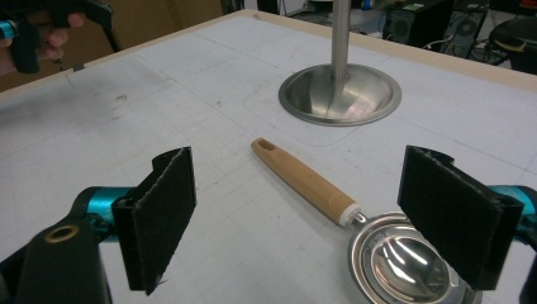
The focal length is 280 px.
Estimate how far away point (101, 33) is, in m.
1.62
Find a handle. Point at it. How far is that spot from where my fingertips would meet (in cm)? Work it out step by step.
Where the fingertips would meet: pixel (290, 167), depth ≈ 11.2 cm
Handle: pixel (327, 198), depth ≈ 20.3 cm
Forward = object depth − fingertip depth = 20.3 − 11.2 = 9.1 cm
Right of the fingertips ≈ 3.5 cm
Down from the fingertips ≈ 2.8 cm
Distance = √(forward² + right² + down²) = √(9.1² + 3.5² + 2.8²) = 10.1 cm
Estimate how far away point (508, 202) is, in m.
0.06
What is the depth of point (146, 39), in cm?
169.4
